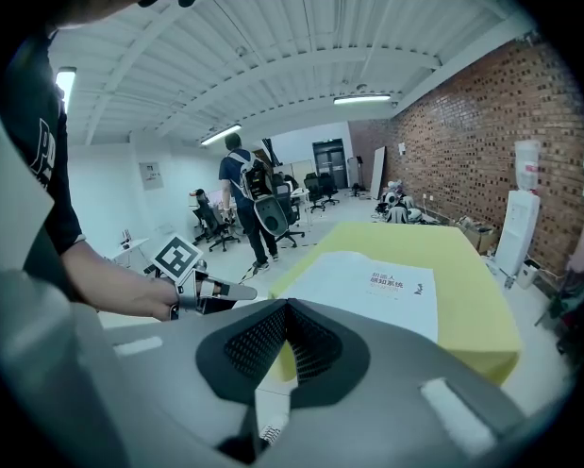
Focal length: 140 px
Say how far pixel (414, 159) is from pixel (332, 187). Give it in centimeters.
257.4
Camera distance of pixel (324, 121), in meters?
3.194
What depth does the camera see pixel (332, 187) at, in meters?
4.576
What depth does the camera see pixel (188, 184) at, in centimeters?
310.0
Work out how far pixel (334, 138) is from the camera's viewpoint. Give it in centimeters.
498.9
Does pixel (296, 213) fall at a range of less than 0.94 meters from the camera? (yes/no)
no
